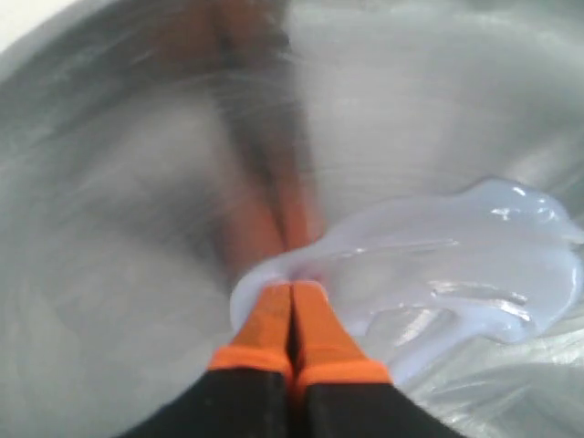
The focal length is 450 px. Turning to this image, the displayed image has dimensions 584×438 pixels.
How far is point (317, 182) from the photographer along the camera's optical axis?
11.2cm

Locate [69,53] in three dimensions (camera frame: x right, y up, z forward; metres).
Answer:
(-0.043, 0.028, 0.089)

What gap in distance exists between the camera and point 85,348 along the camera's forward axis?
12.4 cm

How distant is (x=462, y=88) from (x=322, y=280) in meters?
0.06

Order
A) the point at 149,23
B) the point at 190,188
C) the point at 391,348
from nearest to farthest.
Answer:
the point at 149,23, the point at 190,188, the point at 391,348

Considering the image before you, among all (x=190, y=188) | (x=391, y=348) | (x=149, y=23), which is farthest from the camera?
(x=391, y=348)

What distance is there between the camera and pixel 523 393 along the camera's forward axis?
0.455ft

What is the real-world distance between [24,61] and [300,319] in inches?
2.96

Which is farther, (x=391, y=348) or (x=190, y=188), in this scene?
(x=391, y=348)

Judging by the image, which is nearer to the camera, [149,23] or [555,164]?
[149,23]

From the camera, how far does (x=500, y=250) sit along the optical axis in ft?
0.40

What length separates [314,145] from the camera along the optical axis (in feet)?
0.36

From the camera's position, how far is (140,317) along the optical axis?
0.12 meters

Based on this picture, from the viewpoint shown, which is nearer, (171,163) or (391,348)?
(171,163)

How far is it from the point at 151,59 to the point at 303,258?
6.1 cm

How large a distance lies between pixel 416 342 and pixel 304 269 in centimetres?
4.1

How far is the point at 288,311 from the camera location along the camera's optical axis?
99 millimetres

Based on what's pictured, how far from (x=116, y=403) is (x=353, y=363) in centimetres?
8.5

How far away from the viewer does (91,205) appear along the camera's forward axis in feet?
0.36

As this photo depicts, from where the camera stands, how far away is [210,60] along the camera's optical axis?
0.10m

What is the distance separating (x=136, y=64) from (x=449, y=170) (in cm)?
7.7

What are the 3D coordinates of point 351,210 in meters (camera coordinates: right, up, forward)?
(0.016, -0.003, 0.116)

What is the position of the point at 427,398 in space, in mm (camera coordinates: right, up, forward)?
(42, -61, 137)
